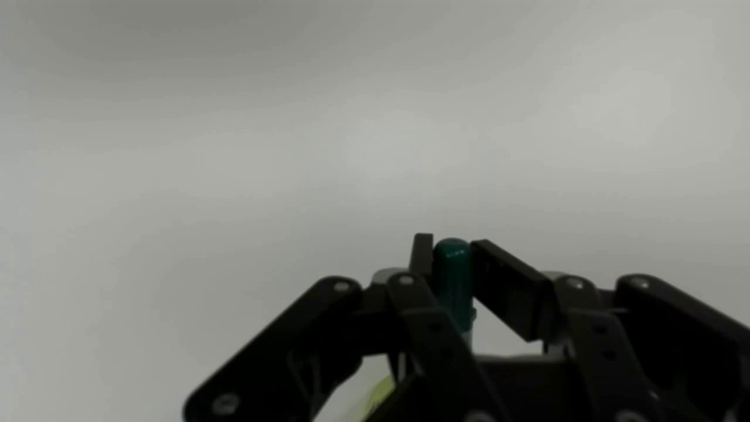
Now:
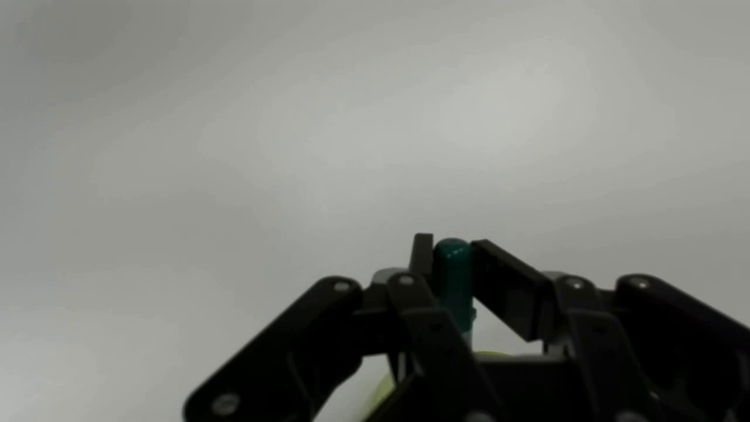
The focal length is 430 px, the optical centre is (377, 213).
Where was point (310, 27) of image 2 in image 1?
[403, 25]
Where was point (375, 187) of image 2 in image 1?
[425, 201]
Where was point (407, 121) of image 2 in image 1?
[473, 142]
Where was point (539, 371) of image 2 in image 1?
on the gripper
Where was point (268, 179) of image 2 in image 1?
[328, 170]
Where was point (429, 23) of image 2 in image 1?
[523, 43]
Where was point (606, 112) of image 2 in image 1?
[682, 176]
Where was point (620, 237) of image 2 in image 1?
hidden
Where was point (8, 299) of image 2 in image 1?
[94, 226]
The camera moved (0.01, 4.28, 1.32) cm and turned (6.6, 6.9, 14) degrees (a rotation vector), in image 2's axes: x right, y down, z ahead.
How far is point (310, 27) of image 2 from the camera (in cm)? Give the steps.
Match in image 1: (403, 25)
Lens distortion: small
With the camera's turn undone = (403, 25) rotated by (-6.6, -6.9, -14) degrees = (313, 86)
Shift in y = 86 - 27 = 59 px
Pixels from centre = 86 - 213 = -127 px
Depth = (focal length * move down - pixels from centre * move ahead) / shift = (430 * 4.28 - (-127) * 1.32) / 59 = (1840.4 - (-167.64)) / 59 = 2008.04 / 59 = 34.0 cm
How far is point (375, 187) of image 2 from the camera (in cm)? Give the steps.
Match in image 1: (425, 201)
Lens distortion: small
With the camera's turn undone = (425, 201) rotated by (-6.6, -6.9, -14) degrees = (375, 245)
Shift in y = 245 - 187 = 58 px
Pixels from centre = 245 - 213 = 32 px
Depth = (focal length * move down - pixels from centre * move ahead) / shift = (430 * 4.28 - 32 * 1.32) / 58 = (1840.4 - 42.24) / 58 = 1798.16 / 58 = 31.0 cm
